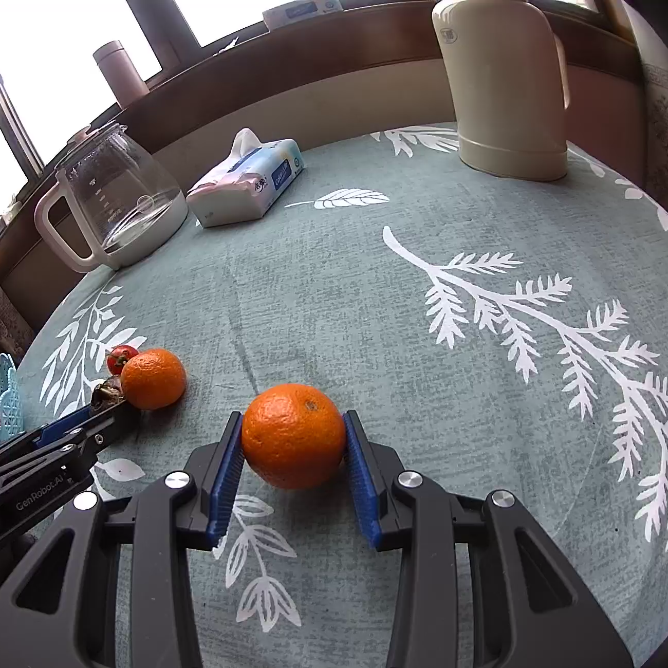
Prompt: Would the cherry tomato at (121, 353) take up more of the picture if it were relocated to the orange at (292, 425)'s position?
Response: yes

Prompt: If the true camera distance of the cherry tomato at (121, 353) were mistakenly recorded as the distance of the orange at (292, 425), would the recorded value for the orange at (292, 425) be too low or too high?
Response: too high

Prompt: If the arm slides the orange at (292, 425) to the right in the image, does that move it away from or toward the cherry tomato at (121, 353)?
Response: away from

Prompt: Which way, rightward or leftward in the camera's view, must the cherry tomato at (121, 353) be slid to knock into the orange at (292, 425)?
Response: rightward

